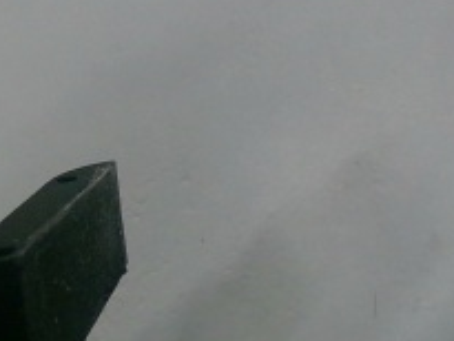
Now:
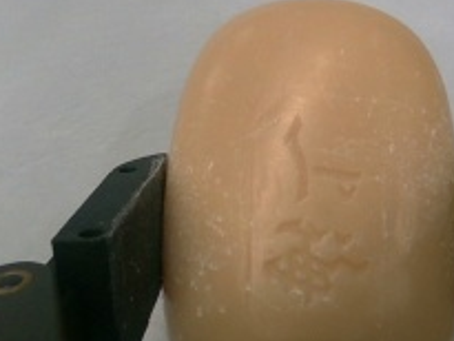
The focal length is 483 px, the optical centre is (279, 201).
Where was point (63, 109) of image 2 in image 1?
out of view
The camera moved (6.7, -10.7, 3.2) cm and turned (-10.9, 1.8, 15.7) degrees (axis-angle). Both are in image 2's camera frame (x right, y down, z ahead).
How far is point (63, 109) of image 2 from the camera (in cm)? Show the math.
Match in image 1: out of view, so can't triangulate
Depth by eye ≈ 13.8 cm
